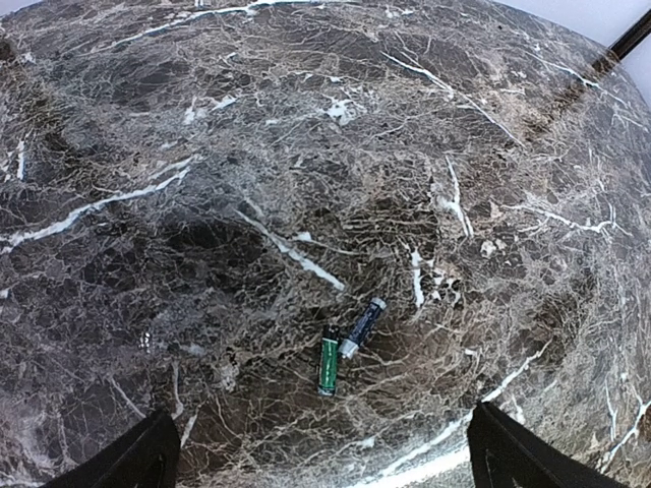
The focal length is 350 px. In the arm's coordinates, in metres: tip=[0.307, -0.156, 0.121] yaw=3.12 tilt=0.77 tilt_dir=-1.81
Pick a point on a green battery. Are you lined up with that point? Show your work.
Green battery: at (331, 330)
Going straight down, the gripper lands at: (286, 395)
Offset right in the picture ~ 0.027 m
Offset up in the picture ~ 0.040 m
Picture right, in the arm's axes = (cos(yaw), sin(yaw)) = (cos(3.12), sin(3.12)) = (-1.000, 0.022)
Picture up, in the arm's axes = (-sin(yaw), cos(yaw)) = (-0.022, -1.000)
Move = offset right * picture right + offset up * picture up = 0.027 * (-1.000, 0.022) + 0.040 * (-0.022, -1.000) = (-0.028, -0.039) m
Target = tip + move = (0.307, -0.156) + (-0.028, -0.039) = (0.279, -0.195) m
Distance to move = sqrt((-0.028)**2 + (-0.039)**2) = 0.048 m
Lined up (within 0.02 m)? 0.048 >= 0.02, so no
